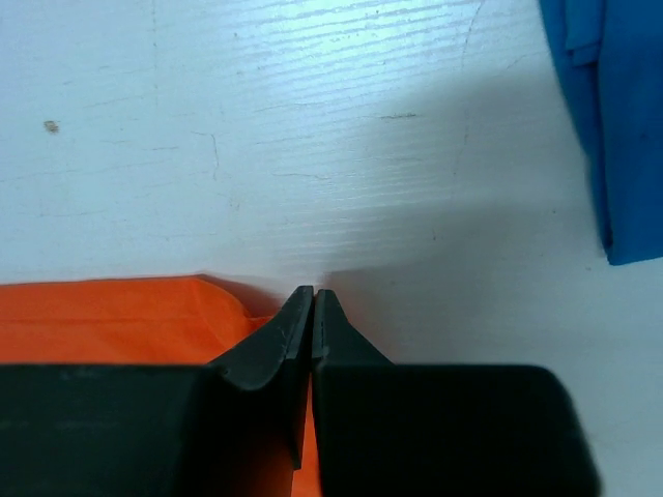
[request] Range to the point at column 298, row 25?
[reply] about 12.7 cm
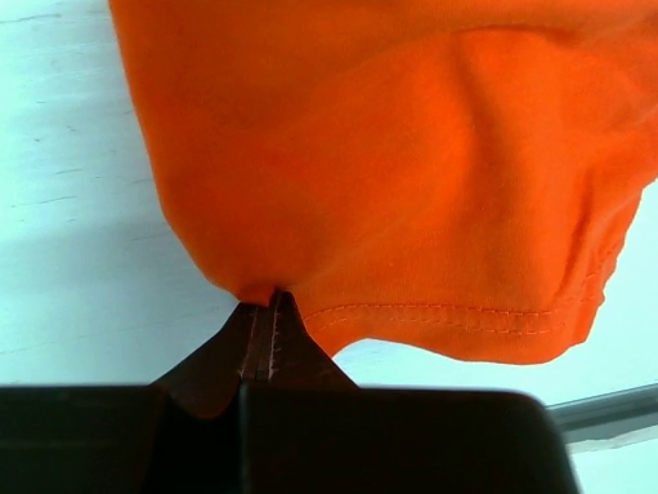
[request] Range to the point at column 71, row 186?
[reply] about 11.8 cm
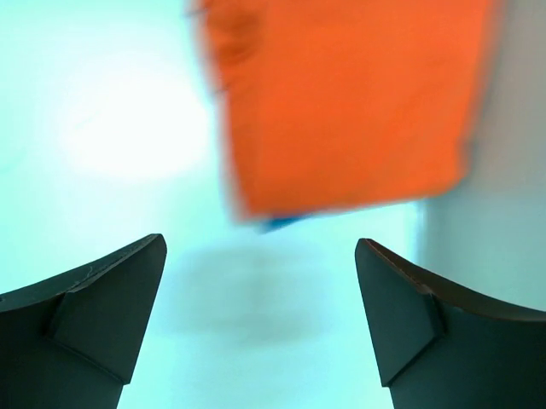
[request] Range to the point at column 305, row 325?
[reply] about 35.4 cm
